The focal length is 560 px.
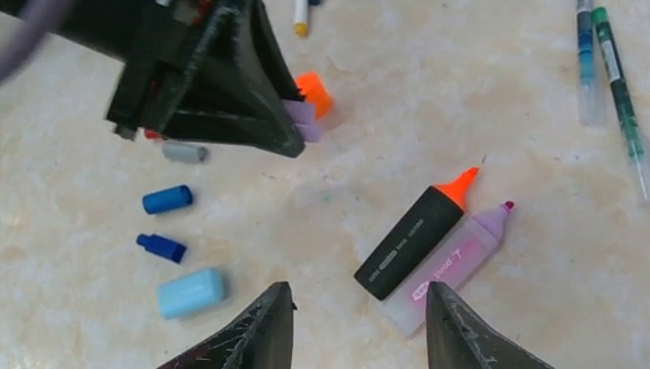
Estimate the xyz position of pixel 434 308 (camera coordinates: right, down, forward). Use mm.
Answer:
(25, 28, 123)

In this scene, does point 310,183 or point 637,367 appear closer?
point 637,367

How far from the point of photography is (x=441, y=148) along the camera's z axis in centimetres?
36.3

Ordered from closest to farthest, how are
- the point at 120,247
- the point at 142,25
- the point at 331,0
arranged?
the point at 142,25 → the point at 120,247 → the point at 331,0

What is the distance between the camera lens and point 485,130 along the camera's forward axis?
359 millimetres

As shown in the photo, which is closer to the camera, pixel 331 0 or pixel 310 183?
pixel 310 183

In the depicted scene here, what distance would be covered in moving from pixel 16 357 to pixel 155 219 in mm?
132

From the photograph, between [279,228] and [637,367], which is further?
[279,228]

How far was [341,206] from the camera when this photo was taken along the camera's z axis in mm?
367

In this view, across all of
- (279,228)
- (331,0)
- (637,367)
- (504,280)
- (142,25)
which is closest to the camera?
(142,25)

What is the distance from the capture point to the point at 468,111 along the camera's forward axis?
36.8 centimetres

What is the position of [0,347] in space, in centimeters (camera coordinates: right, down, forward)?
(-22.4, 11.4, 40.0)

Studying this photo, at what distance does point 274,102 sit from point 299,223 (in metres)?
0.107

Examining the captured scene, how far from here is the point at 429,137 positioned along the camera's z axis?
369mm

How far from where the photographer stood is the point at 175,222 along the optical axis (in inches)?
15.78

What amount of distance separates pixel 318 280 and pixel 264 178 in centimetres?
8.6

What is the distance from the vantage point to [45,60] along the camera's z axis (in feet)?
1.675

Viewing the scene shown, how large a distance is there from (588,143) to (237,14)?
0.228 metres

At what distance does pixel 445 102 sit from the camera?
37.6cm

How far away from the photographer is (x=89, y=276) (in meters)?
0.402

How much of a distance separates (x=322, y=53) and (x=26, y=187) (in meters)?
0.253

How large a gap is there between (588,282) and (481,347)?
0.239 meters

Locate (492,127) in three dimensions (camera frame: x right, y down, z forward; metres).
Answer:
(0.109, -0.037, 0.358)
